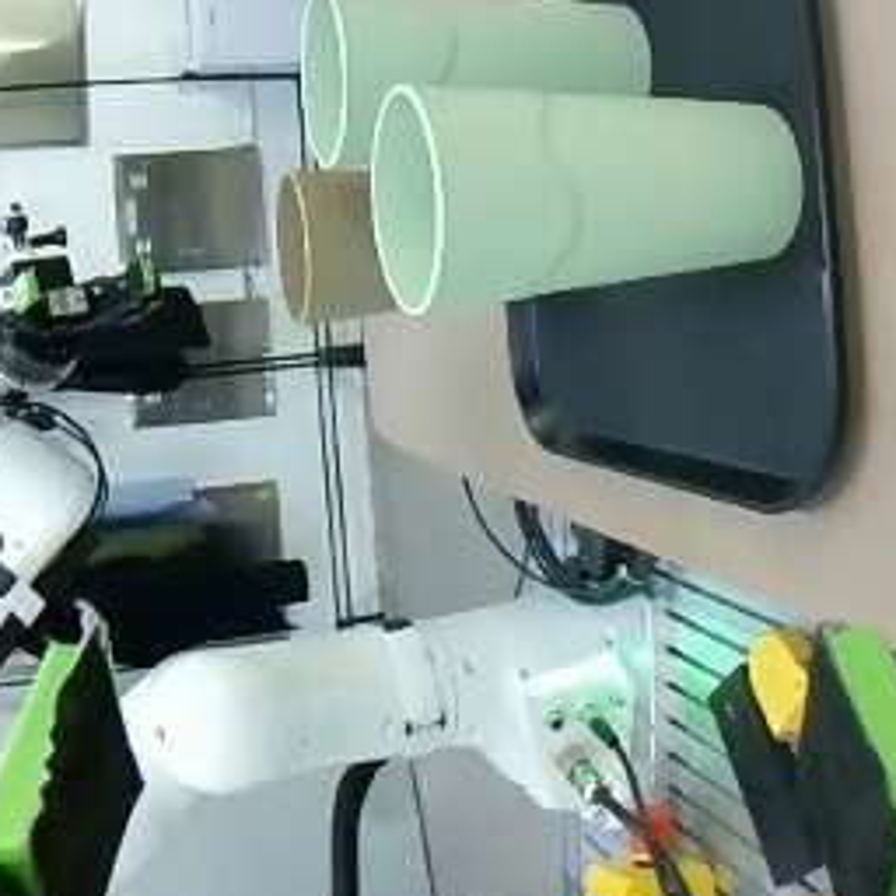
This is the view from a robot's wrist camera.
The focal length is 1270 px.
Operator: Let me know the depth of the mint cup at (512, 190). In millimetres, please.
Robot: From where the picture was taken, the mint cup at (512, 190) is about 445 millimeters away.
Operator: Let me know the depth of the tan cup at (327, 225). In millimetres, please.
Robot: From where the picture was taken, the tan cup at (327, 225) is about 668 millimeters away.
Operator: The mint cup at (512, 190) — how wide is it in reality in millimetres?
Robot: The width across the mint cup at (512, 190) works out to 71 millimeters.
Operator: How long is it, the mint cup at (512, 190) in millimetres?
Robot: The longest visible dimension of the mint cup at (512, 190) is 173 millimeters.
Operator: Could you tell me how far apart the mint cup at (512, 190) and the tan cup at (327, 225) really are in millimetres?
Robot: The distance from the mint cup at (512, 190) to the tan cup at (327, 225) is 240 millimeters.
